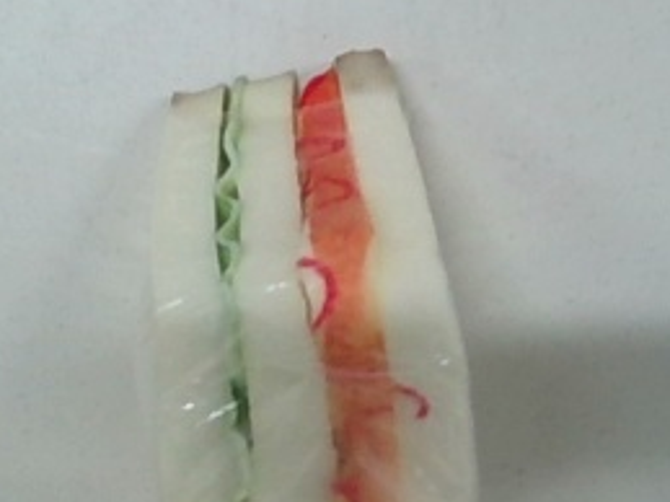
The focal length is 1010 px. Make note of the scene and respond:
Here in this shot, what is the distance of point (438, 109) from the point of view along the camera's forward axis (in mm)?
217

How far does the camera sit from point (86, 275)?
0.725ft

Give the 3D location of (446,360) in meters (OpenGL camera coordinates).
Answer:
(0.018, -0.018, -0.162)

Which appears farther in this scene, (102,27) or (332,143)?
(102,27)

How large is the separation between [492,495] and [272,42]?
11.0cm

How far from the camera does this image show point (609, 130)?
21.7 centimetres

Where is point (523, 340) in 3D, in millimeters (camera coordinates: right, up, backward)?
(42, -20, -219)

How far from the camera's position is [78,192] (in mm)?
220

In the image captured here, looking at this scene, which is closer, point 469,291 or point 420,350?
point 420,350

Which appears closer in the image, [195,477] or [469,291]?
[195,477]

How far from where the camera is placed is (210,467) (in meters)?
0.149

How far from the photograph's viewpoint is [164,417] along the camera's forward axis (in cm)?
15.8

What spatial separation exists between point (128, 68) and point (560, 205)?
0.097 meters

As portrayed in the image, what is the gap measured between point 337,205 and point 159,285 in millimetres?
34

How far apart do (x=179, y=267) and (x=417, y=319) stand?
43 mm

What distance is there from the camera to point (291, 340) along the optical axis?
16.2 centimetres

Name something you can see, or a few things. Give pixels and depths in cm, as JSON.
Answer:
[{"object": "sandwich", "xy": [311, 433], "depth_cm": 15.0}]

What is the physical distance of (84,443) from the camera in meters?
0.223
